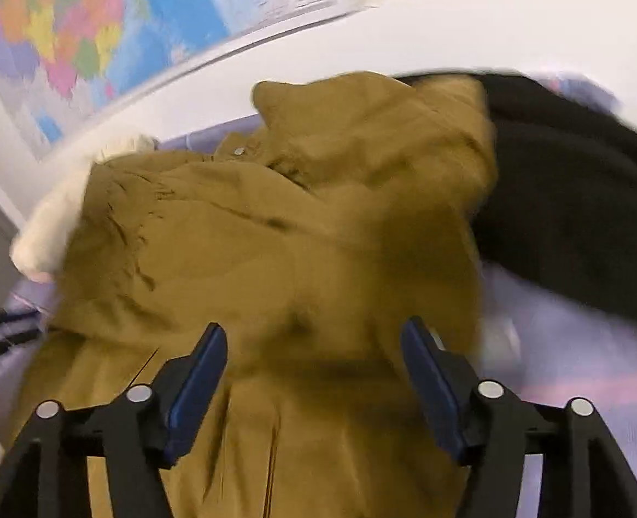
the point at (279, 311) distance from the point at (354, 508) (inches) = 4.8
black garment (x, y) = (579, 209)
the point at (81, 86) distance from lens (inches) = 17.8
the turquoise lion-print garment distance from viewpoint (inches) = Not in frame.
